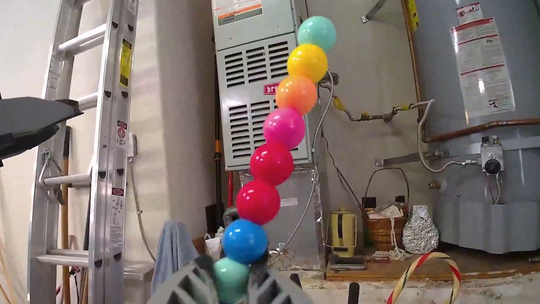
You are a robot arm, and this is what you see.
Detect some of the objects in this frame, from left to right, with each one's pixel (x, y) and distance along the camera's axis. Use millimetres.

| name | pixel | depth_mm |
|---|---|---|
| blue towel | [176, 249] | 998 |
| yellow container | [343, 234] | 1277 |
| brown wicker basket | [380, 229] | 1290 |
| silver vase | [420, 235] | 1251 |

